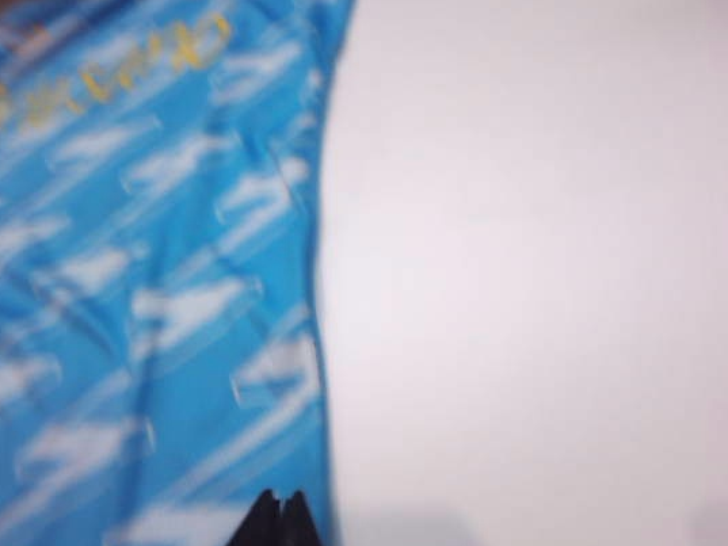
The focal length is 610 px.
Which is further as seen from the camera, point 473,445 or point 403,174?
point 403,174

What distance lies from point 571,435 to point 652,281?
2.68 inches

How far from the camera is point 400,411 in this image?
9.93 inches

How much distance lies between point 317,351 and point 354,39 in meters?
0.214

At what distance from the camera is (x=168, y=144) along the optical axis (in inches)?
15.69

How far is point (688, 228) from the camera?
24.6cm

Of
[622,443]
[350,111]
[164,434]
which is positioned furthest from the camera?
[350,111]

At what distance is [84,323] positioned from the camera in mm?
345

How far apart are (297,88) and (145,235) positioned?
0.123m

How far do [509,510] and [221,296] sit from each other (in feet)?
0.558

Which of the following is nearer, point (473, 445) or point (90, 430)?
point (473, 445)

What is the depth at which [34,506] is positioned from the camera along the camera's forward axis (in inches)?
11.70

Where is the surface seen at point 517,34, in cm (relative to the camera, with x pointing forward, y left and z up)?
(33.9, -8.3, 12.9)

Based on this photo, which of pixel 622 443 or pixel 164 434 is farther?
pixel 164 434

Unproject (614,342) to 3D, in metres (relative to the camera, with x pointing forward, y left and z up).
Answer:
(0.234, -0.094, -0.026)

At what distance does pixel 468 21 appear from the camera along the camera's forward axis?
1.180 feet

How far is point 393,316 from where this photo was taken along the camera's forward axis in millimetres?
276

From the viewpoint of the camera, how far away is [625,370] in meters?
0.228

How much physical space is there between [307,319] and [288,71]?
0.546ft

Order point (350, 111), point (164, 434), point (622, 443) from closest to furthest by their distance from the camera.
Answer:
point (622, 443) < point (164, 434) < point (350, 111)

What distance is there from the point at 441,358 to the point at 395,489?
56 mm

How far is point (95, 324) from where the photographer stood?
13.41 inches

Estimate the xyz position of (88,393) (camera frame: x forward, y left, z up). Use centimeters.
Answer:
(31.9, 14.4, -6.3)
